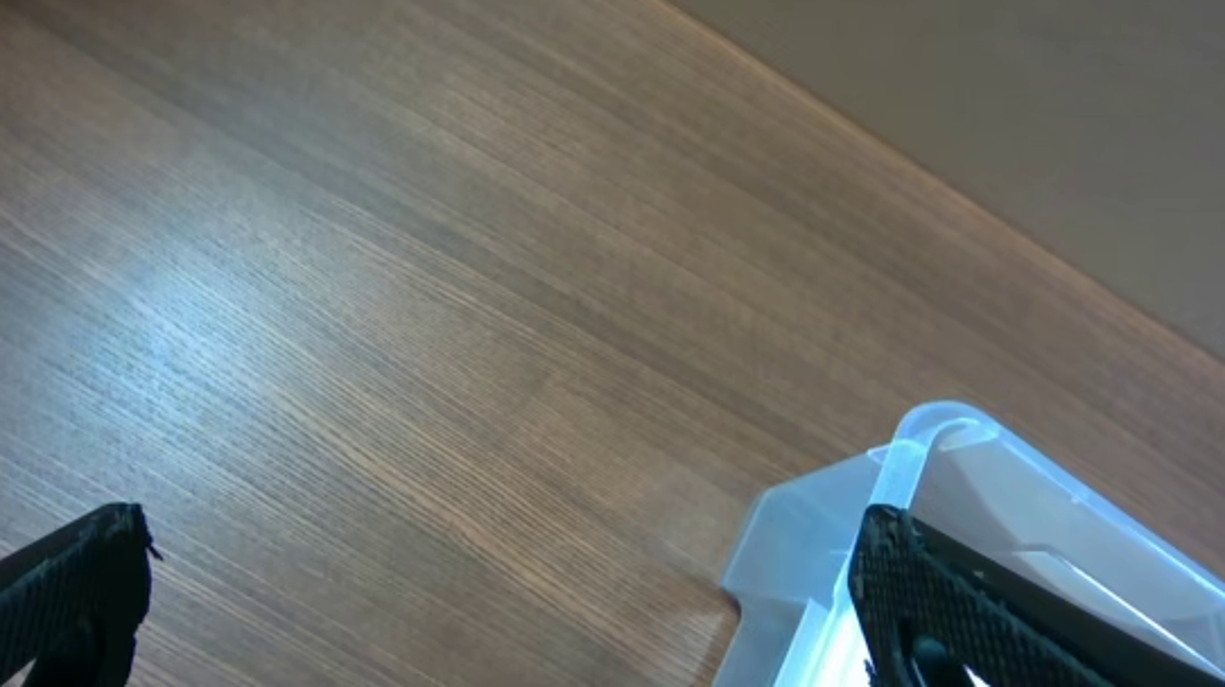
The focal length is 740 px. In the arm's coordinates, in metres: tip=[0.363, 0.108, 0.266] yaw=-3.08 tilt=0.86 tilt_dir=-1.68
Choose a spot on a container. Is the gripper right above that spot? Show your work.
Container: at (952, 471)
Spot straight below the gripper: (384, 565)
Offset right in the image ≈ 0.229 m
Offset up in the image ≈ 0.039 m
Image right, in the arm's axes = (cos(yaw), sin(yaw)) = (cos(-3.08), sin(-3.08)) = (-0.998, -0.062)
Image up, in the arm's axes = (-sin(yaw), cos(yaw)) = (0.062, -0.998)
Move = offset right · image right + offset up · image up = 0.229 · (-0.998, -0.062) + 0.039 · (0.062, -0.998) = (-0.226, -0.053) m
New position = tip + move = (0.363, 0.108) + (-0.226, -0.053) = (0.137, 0.055) m
Length of the move = √((-0.226)² + (-0.053)²) = 0.232 m
Lined up (within 0.02 m)? 0.232 ≥ 0.02, so no
